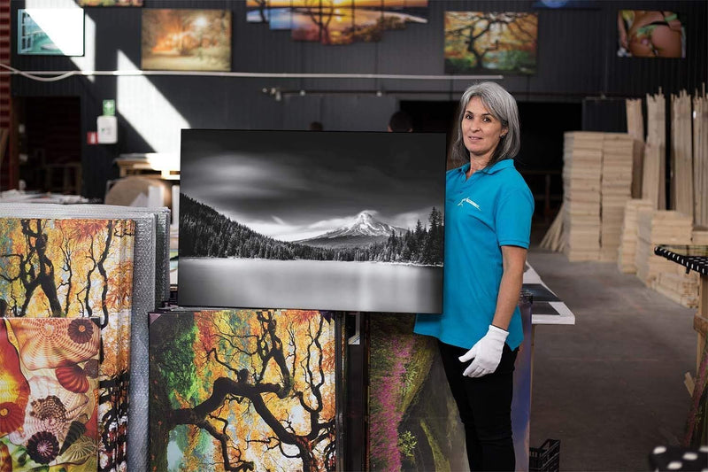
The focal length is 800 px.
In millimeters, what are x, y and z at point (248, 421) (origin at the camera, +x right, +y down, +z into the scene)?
(-384, 675, 2889)

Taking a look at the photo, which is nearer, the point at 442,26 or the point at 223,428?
the point at 223,428

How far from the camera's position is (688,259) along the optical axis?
4.18 metres

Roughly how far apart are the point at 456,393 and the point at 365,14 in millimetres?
11689

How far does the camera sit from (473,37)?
13688 millimetres

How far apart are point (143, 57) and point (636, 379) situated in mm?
10808

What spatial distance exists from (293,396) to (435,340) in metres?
0.67

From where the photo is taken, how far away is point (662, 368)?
6168 mm

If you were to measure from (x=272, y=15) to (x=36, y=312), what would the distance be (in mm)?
11673

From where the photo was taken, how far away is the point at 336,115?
1392cm

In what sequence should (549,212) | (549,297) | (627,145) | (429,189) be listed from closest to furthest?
(429,189), (549,297), (627,145), (549,212)

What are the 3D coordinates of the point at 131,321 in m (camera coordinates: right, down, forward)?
(-0.83, 0.32, 2.97)

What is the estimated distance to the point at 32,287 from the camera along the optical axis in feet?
9.54

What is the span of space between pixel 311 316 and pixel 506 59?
1167 cm

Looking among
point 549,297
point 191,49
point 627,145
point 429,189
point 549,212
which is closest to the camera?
point 429,189

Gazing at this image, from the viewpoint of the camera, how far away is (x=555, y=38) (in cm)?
1377

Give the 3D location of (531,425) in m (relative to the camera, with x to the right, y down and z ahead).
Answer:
(1.07, 1.14, 4.79)

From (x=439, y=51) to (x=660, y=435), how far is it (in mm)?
10117

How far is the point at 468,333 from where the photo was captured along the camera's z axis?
106 inches

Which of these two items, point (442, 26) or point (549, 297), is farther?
point (442, 26)

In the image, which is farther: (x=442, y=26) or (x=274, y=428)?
(x=442, y=26)

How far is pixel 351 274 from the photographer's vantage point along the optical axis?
9.07 ft

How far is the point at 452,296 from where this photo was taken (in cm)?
276
